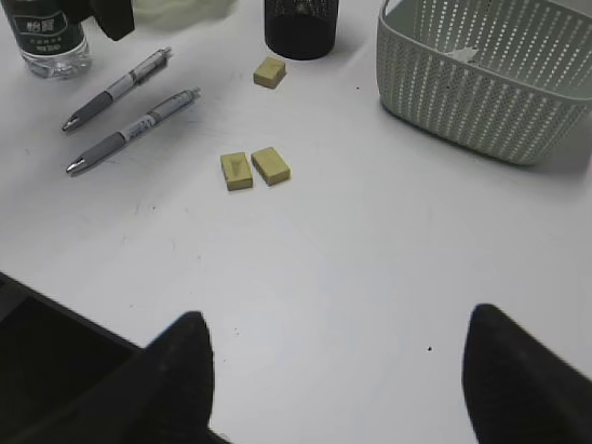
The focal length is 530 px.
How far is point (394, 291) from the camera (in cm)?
40.2
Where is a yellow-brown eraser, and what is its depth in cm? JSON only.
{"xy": [269, 162], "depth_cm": 45.7}
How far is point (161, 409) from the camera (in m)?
0.090
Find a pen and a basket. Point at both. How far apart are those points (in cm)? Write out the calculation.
Pen: pixel (118, 140), depth ≈ 45.7 cm
Basket: pixel (497, 76), depth ≈ 42.8 cm
Offset across the image ≈ 32.0 cm
Depth offset = 45.7 - 42.8 = 2.9 cm
Straight-line distance = sqrt(offset across the image^2 + depth offset^2) = sqrt(32.0^2 + 2.9^2) = 32.1 cm
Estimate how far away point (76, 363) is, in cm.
114.7
